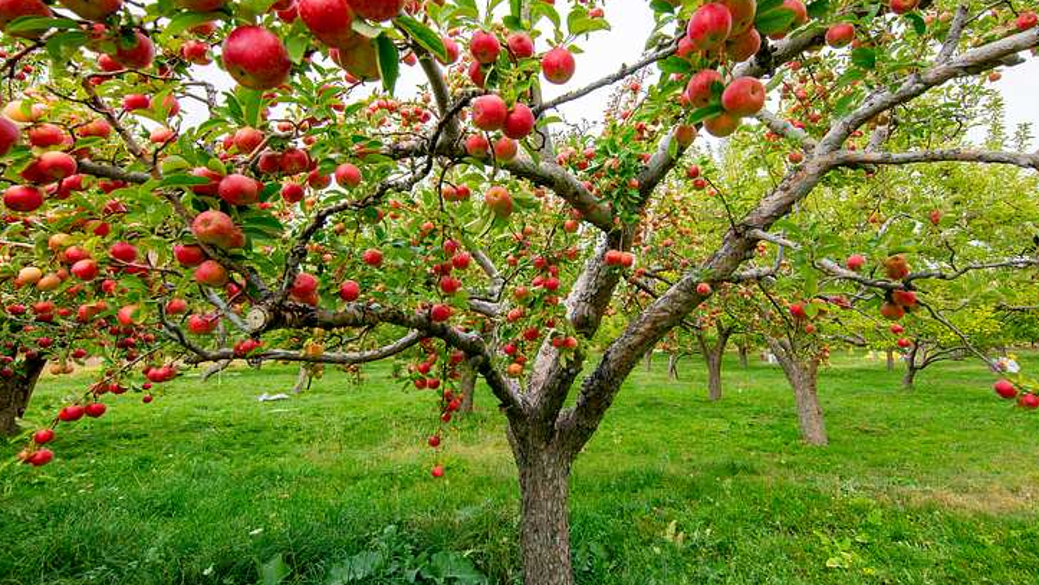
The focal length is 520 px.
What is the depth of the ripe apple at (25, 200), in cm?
173.5
